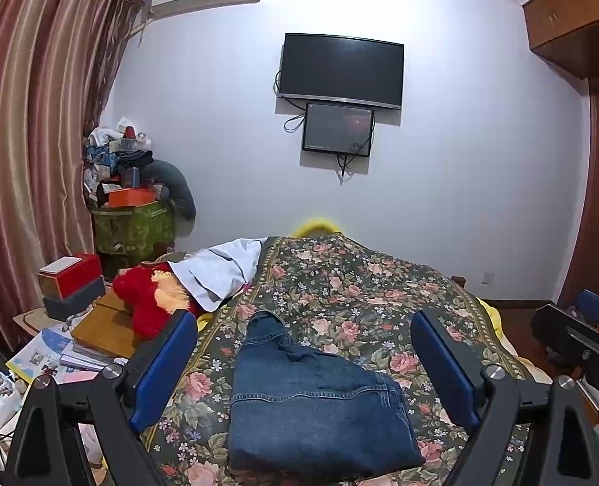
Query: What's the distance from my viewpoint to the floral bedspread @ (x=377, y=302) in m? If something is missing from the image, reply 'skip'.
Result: Approximately 0.74 m.
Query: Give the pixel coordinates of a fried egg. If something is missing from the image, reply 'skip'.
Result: skip
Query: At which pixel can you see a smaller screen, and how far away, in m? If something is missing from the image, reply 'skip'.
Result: (x=338, y=128), 1.56 m
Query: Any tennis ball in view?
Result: Nope.
